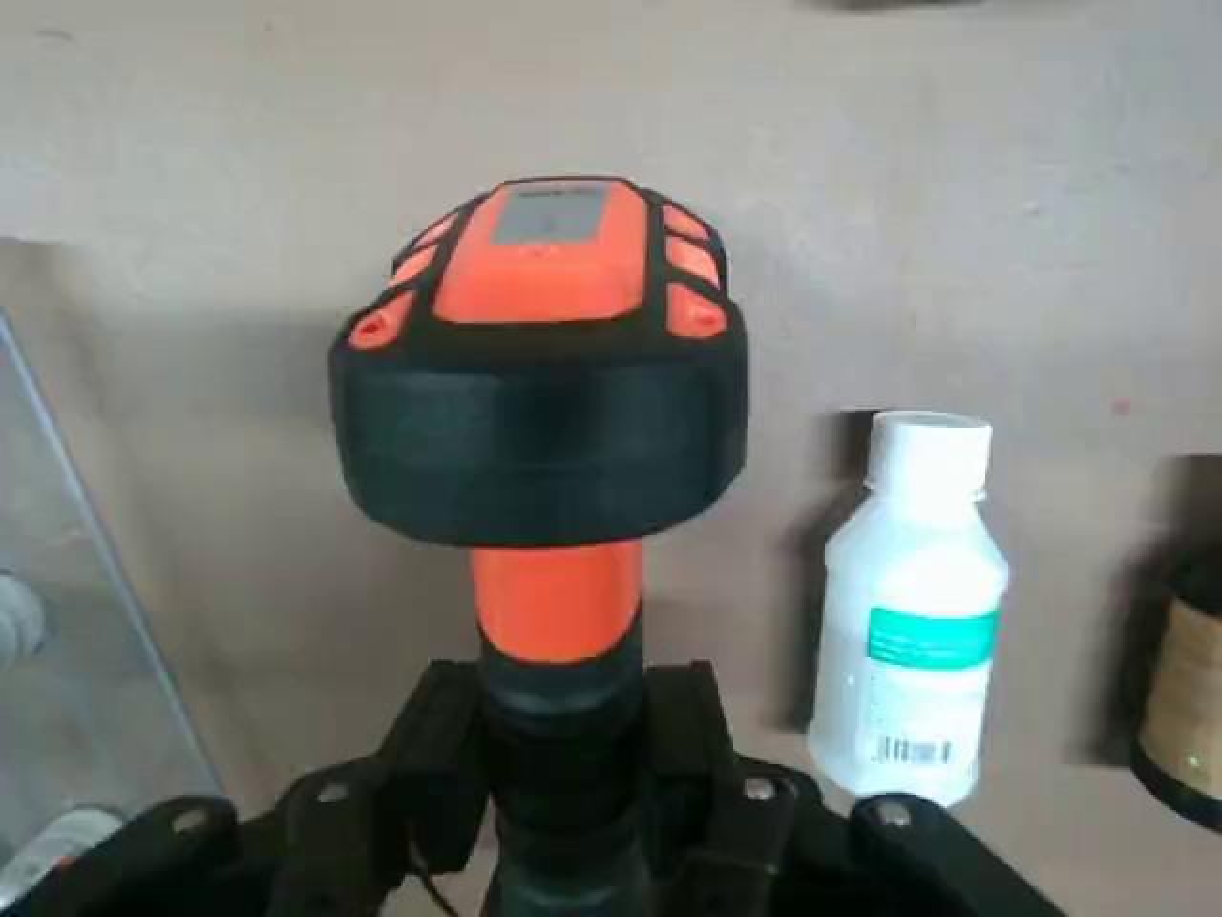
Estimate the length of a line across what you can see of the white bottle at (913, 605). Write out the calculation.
Actual size ≈ 4.1 cm
Edge pixels: (826, 596), (997, 615)
Size in pixels = √((997 − 826)² + (615 − 596)²) = 172 px
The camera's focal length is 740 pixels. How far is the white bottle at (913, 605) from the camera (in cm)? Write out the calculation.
Distance from the camera = focal length × actual size ÷ size in pixels = 740 × 4.1 ÷ 172 = 17.6 cm
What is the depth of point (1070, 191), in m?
0.195
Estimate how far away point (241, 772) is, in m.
0.239
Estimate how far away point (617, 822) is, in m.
0.123
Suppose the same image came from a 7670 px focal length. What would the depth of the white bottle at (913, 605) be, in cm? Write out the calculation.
Distance from the camera = focal length × actual size ÷ size in pixels = 7670 × 4.1 ÷ 172 = 182.8 cm
